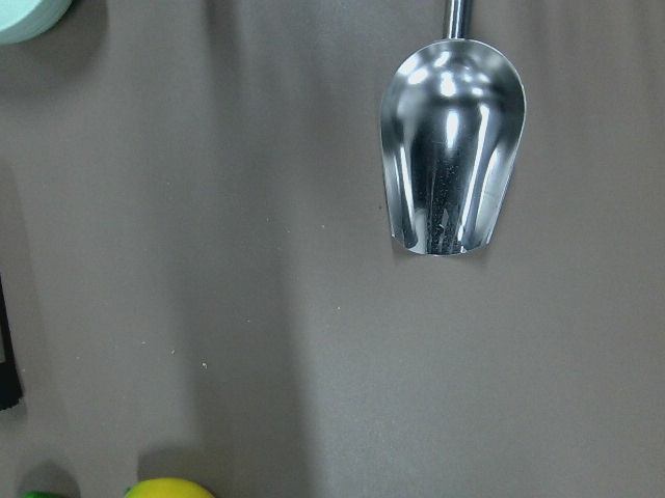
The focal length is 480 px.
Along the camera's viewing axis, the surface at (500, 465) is 36.1 centimetres out.
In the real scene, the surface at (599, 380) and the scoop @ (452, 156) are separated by 20.0 centimetres, point to point.
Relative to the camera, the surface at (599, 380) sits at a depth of 35.5 centimetres.
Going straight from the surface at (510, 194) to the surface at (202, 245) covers 23.6 centimetres.
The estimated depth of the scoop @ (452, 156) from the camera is 32.8 centimetres.
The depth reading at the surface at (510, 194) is 35.6 centimetres.
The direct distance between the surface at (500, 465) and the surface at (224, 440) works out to 21.1 centimetres.
